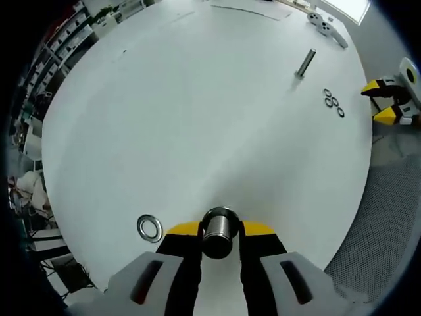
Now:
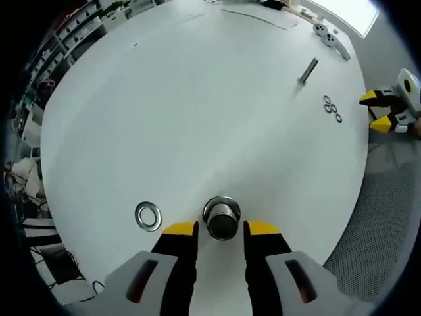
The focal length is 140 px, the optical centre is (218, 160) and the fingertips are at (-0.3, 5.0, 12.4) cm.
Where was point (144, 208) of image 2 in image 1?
[145, 220]
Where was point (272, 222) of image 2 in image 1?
[269, 223]
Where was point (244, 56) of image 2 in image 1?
[236, 51]
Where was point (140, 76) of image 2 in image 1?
[133, 81]
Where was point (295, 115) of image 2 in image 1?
[294, 112]
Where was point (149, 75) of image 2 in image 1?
[141, 79]
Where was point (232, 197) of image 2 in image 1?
[230, 203]
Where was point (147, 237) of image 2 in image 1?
[150, 246]
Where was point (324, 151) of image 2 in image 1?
[326, 148]
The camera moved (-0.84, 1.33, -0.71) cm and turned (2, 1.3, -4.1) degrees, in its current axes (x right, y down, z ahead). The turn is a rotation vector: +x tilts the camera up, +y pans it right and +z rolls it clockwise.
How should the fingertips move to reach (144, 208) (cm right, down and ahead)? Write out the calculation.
Same point in image 1: (145, 220)
Lens distortion: too large to triangulate
Depth by eye ≈ 14.3 cm
Right of the camera ≈ -8.9 cm
Down from the camera ≈ 5.7 cm
Offset = (right, down, depth) − fingertips = (-8.9, 5.7, 14.3) − (-0.3, 5.0, 12.4) = (-8.6, 0.7, 1.9) cm
Would the fingertips close on that exact spot? no
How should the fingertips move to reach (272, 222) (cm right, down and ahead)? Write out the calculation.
Same point in image 1: (269, 223)
Lens distortion: too large to triangulate
Depth by eye ≈ 14.0 cm
Right of the camera ≈ 6.2 cm
Down from the camera ≈ 7.2 cm
Offset = (right, down, depth) − fingertips = (6.2, 7.2, 14.0) − (-0.3, 5.0, 12.4) = (6.5, 2.2, 1.6) cm
Would the fingertips close on that exact spot? no
